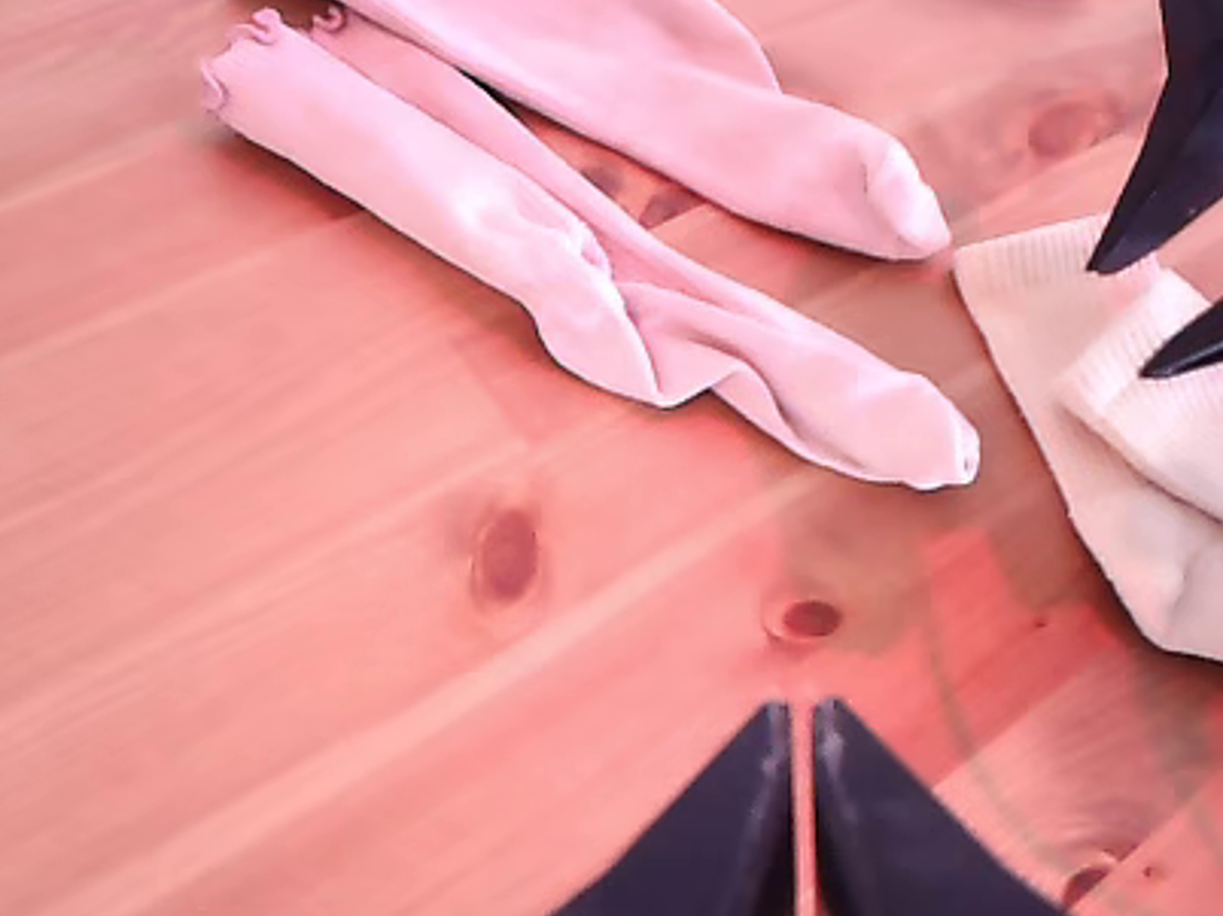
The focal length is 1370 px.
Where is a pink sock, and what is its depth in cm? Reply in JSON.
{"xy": [637, 321], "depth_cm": 39.5}
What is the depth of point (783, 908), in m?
0.116
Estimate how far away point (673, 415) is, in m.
0.399
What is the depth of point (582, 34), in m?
0.452
